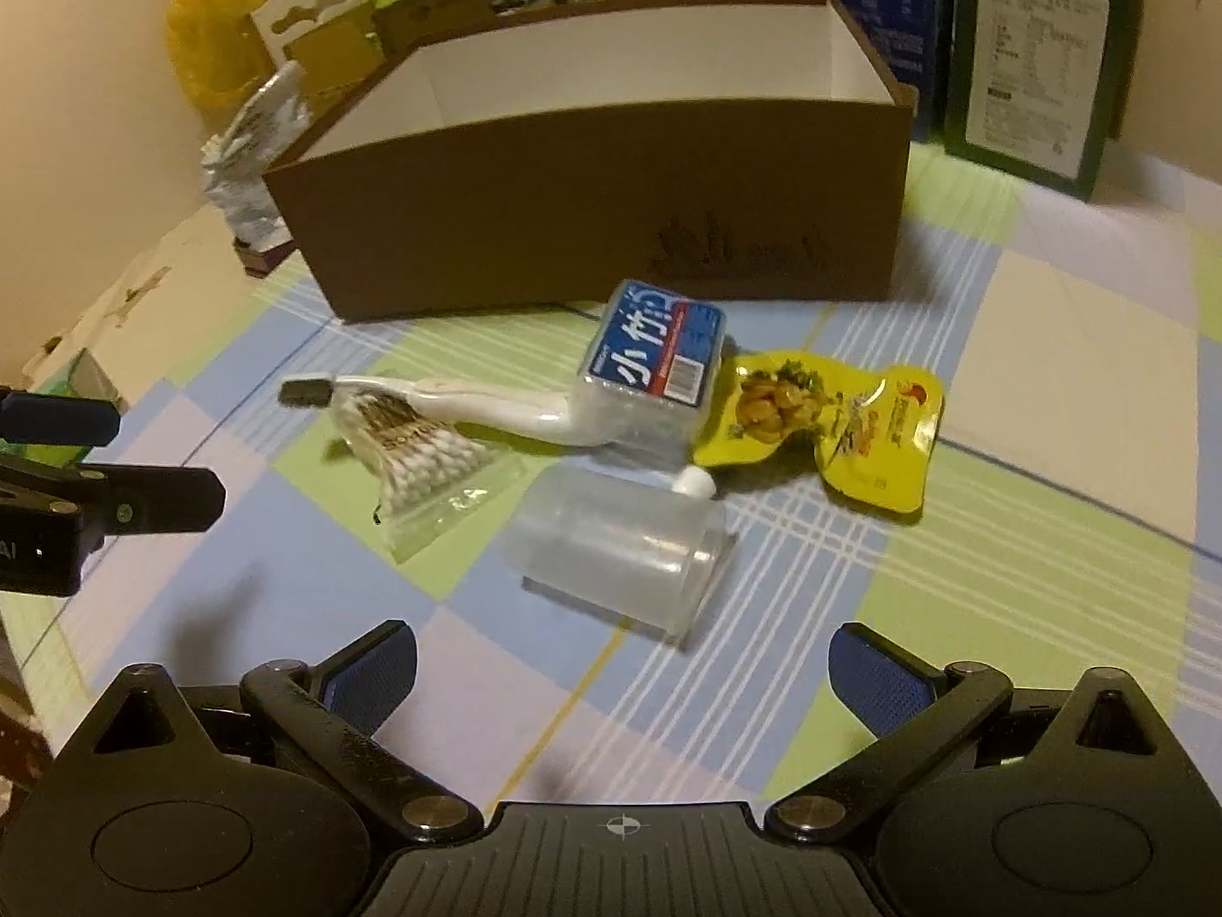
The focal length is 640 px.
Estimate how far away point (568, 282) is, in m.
0.332
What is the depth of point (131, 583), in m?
0.273
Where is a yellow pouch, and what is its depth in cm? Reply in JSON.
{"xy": [873, 425], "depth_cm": 26.4}
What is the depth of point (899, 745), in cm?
6.9
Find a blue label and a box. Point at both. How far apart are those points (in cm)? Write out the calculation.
Blue label: pixel (659, 339), depth ≈ 26.9 cm
Box: pixel (707, 146), depth ≈ 25.4 cm
Gap in the image plane ≈ 8.9 cm
Depth gap = 26.9 - 25.4 = 1.5 cm
Straight-line distance = sqrt(gap in the image plane^2 + depth gap^2) = sqrt(8.9^2 + 1.5^2) = 9.0 cm
